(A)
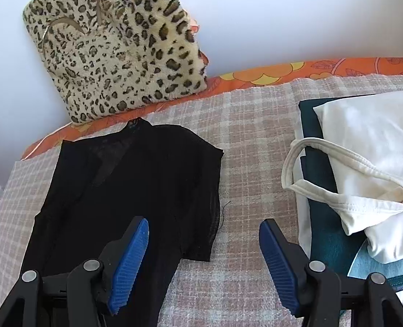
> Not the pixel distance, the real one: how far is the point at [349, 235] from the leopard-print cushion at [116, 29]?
436 mm
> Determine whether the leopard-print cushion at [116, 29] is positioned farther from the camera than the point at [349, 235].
yes
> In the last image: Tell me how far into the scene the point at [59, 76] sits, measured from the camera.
416 mm
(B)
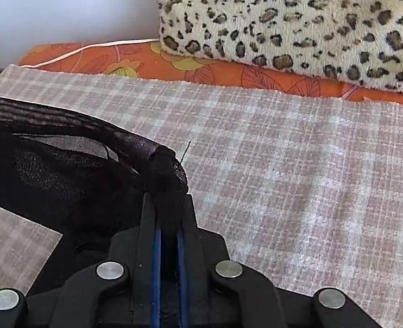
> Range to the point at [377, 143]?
305 mm
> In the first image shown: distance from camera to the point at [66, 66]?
392 mm
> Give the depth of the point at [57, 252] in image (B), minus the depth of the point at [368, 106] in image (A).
146 mm
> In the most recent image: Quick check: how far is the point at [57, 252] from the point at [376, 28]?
399 mm
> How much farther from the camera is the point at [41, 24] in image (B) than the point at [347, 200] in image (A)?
569 mm
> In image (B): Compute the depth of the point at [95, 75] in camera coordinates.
476 mm
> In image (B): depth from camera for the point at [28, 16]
670 mm
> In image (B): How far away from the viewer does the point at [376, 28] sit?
300 mm
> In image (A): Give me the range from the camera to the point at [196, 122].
326 mm
